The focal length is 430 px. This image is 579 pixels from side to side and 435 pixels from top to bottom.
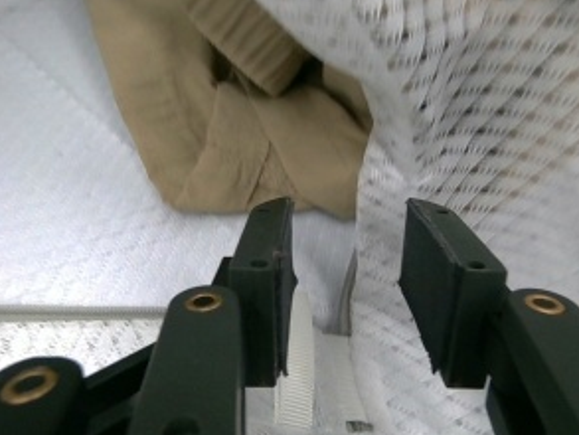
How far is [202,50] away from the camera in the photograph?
177 millimetres

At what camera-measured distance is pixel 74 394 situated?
5.4 centimetres

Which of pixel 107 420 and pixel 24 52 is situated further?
pixel 24 52

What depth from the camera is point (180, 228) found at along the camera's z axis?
0.15 meters

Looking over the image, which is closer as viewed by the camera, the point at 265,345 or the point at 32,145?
the point at 265,345

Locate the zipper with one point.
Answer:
(299,374)

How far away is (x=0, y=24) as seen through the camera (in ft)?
0.59

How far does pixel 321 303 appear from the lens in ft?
0.47

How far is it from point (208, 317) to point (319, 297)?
0.08m

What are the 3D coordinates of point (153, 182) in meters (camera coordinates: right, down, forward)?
(-0.048, -0.012, 0.154)

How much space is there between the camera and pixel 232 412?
1.89 inches

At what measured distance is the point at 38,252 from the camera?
0.464ft

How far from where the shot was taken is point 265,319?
2.97 inches

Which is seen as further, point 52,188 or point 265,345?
point 52,188

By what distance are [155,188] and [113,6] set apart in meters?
0.08

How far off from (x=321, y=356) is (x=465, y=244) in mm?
72

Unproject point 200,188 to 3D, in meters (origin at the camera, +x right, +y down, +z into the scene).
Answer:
(-0.031, -0.010, 0.152)

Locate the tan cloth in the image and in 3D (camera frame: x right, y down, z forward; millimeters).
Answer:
(220, 109), at (-26, -40, 163)

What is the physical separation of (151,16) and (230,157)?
0.07 m
